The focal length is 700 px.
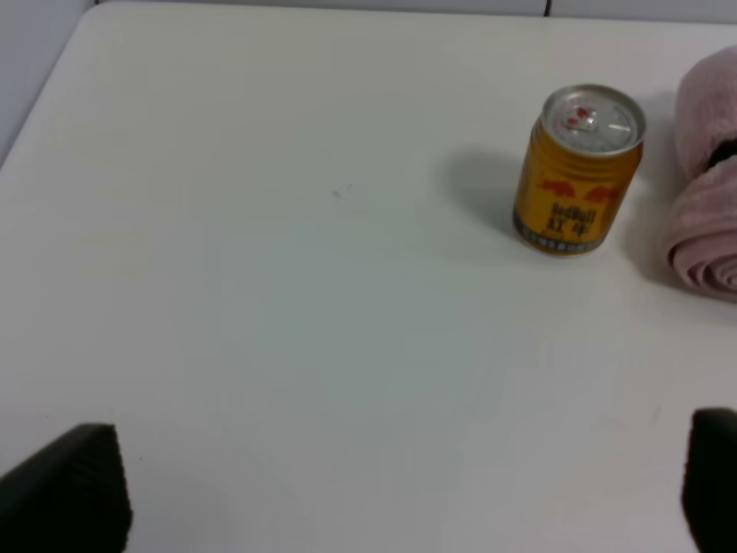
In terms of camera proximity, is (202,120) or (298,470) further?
(202,120)

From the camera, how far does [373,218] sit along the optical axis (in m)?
0.48

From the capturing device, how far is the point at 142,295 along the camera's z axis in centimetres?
43.4

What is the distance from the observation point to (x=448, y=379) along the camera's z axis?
15.65 inches

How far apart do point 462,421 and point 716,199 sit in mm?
195

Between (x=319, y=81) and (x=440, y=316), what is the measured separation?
255 mm

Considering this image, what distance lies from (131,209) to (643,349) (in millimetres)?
341

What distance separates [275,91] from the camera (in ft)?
1.87

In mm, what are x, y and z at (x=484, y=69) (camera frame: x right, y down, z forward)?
(99, -170, 595)

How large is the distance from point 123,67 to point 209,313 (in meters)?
0.28

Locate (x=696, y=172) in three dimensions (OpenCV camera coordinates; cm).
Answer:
(21.4, -6.4, 46.2)

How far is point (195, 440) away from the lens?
372 millimetres

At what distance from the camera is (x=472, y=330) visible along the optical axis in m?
0.42

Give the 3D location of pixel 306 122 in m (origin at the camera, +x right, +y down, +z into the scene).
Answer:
(-0.047, -0.115, 0.546)

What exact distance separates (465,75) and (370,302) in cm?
25.3

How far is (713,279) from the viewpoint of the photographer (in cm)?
43.2

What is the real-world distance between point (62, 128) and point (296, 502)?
0.35m

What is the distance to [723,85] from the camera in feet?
1.46

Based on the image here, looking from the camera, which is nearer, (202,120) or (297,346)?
(297,346)

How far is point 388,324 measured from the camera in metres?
0.42

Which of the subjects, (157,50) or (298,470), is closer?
(298,470)
